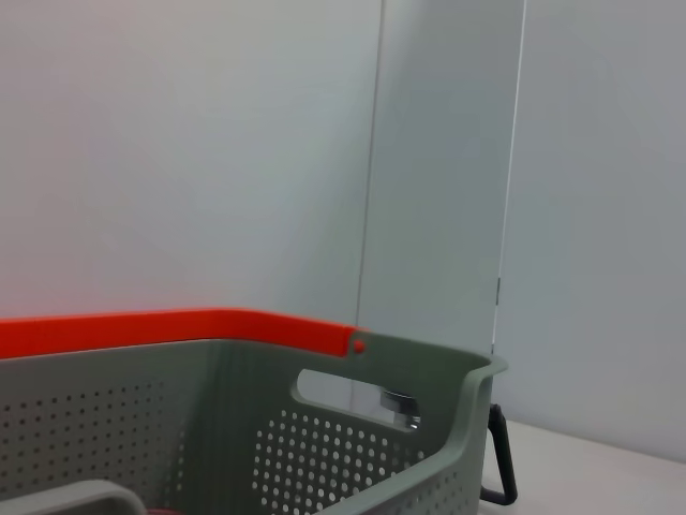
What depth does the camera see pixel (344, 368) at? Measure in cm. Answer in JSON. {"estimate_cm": 48.0}
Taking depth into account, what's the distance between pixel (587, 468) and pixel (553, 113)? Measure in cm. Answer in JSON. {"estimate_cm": 49.2}
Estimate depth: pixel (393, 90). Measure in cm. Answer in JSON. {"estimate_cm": 71.5}
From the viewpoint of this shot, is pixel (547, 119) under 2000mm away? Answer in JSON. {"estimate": true}
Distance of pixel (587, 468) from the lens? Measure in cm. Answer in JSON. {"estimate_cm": 79.6}
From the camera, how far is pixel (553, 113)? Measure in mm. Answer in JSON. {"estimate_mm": 955}
